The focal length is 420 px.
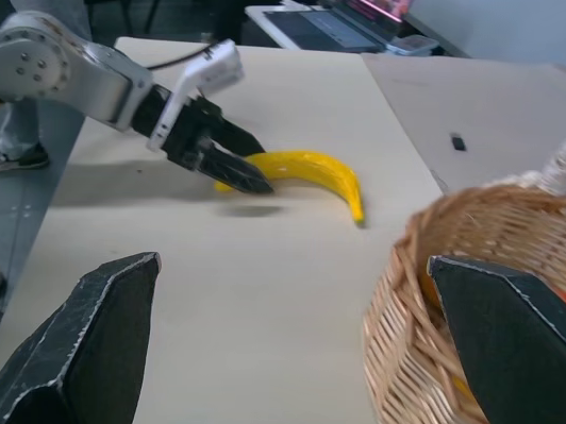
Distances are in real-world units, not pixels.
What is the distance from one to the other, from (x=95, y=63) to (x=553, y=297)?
0.361m

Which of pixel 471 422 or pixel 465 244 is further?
pixel 465 244

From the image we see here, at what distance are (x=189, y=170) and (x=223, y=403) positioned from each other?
0.235 meters

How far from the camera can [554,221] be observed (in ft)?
1.000

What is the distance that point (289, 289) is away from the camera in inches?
12.96

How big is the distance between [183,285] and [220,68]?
0.184 meters

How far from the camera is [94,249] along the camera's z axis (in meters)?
0.335

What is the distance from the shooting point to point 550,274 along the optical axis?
0.324 m

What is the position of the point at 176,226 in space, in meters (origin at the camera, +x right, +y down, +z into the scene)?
(-0.093, 0.013, 0.363)

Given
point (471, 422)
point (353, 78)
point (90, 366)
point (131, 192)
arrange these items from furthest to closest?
point (353, 78), point (131, 192), point (471, 422), point (90, 366)

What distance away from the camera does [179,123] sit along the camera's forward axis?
0.366 m

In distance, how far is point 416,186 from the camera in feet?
1.500

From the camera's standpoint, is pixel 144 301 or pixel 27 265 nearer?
pixel 144 301

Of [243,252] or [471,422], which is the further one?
[243,252]

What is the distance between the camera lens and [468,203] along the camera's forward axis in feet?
0.971

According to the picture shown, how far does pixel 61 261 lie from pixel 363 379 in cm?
24.3

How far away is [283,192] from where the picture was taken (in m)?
0.416

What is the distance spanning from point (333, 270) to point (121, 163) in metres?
0.235

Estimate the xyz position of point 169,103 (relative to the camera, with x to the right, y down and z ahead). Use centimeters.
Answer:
(-9.7, -9.3, 35.8)

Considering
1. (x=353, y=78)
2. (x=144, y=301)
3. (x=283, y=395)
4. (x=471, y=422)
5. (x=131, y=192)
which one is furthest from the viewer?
(x=353, y=78)

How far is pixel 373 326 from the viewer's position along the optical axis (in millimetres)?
269

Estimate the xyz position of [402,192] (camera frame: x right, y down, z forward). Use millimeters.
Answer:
(124, -20, 445)

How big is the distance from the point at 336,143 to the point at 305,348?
0.271m
